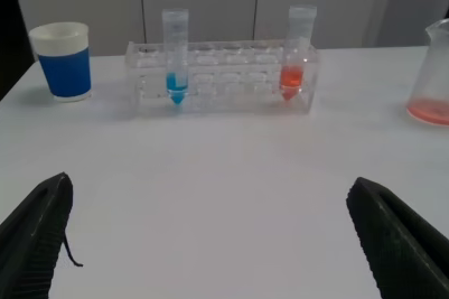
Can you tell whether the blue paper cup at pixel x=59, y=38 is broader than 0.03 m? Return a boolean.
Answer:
True
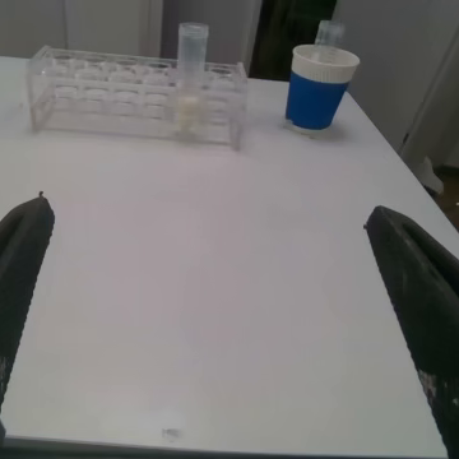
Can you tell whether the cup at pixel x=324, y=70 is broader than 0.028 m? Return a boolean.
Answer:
True
